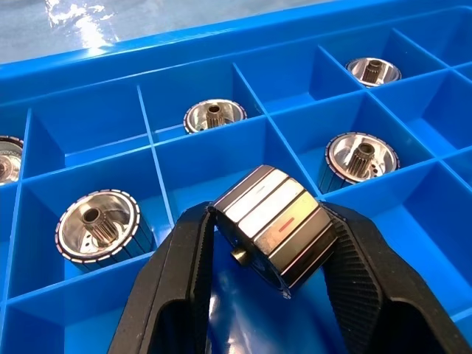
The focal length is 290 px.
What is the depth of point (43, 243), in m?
0.12
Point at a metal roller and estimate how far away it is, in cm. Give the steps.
Position in the image: (102, 231)
Opposite edges: (56, 243), (141, 215)
Apparent size = √((141 − 56)² + (243 − 215)²) = 89 px
True size ≈ 3.2 cm
Distance = focal length × true size ÷ apparent size = 290 × 3.2 ÷ 89 = 10.4 cm
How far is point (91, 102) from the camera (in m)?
0.14
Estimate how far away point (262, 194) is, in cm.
8.5
